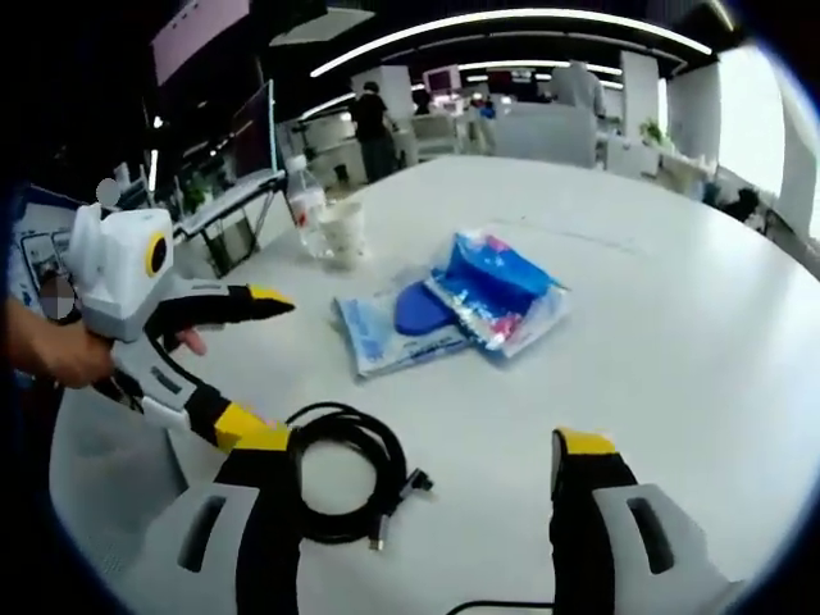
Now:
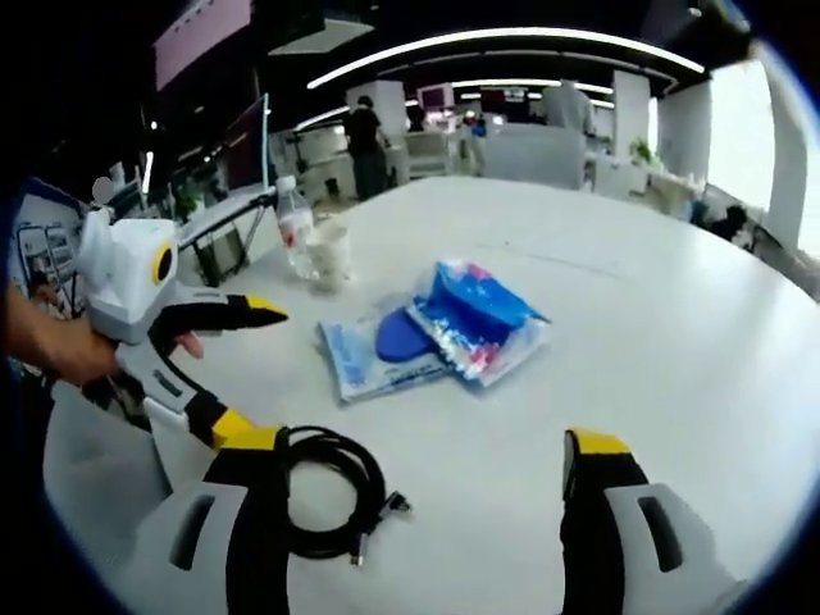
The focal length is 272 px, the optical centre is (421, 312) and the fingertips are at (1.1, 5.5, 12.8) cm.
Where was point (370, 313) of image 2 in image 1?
[387, 287]
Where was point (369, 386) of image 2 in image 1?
[387, 360]
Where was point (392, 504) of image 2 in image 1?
[414, 482]
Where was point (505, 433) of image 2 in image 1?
[529, 406]
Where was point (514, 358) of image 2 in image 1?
[537, 328]
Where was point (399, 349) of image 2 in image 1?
[418, 321]
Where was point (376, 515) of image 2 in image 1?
[396, 495]
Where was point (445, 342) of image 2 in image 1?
[465, 314]
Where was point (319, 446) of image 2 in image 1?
[337, 424]
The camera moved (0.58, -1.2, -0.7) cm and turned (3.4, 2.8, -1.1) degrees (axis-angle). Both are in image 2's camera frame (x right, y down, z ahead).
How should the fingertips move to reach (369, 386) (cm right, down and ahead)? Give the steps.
Same point in image 1: (387, 360)
Lens distortion: too large to triangulate
Depth by eye: about 24.0 cm
Right of the camera: about -4.8 cm
Down from the camera: about 6.7 cm
From the fingertips = (right, down, depth) - fingertips = (-4.8, 6.7, 24.0) - (1.1, 5.5, 12.8) = (-5.9, 1.2, 11.2) cm
If I closed now, would that point be between the fingertips? no
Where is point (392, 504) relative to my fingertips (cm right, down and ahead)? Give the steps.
Same point in image 1: (414, 482)
Lens distortion: too large to triangulate
Depth by eye: about 14.8 cm
Right of the camera: about -2.0 cm
Down from the camera: about 12.8 cm
From the fingertips = (right, down, depth) - fingertips = (-2.0, 12.8, 14.8) - (1.1, 5.5, 12.8) = (-3.1, 7.3, 2.0) cm
If I closed now, would that point be between the fingertips? no
